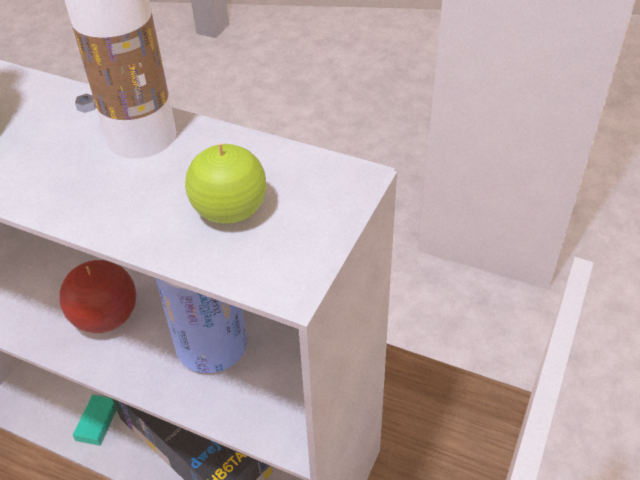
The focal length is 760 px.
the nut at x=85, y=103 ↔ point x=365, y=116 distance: 223.5 cm
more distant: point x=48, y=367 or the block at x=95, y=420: the block at x=95, y=420
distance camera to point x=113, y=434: 96.9 cm
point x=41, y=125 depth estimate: 67.2 cm
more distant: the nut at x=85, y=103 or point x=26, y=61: point x=26, y=61
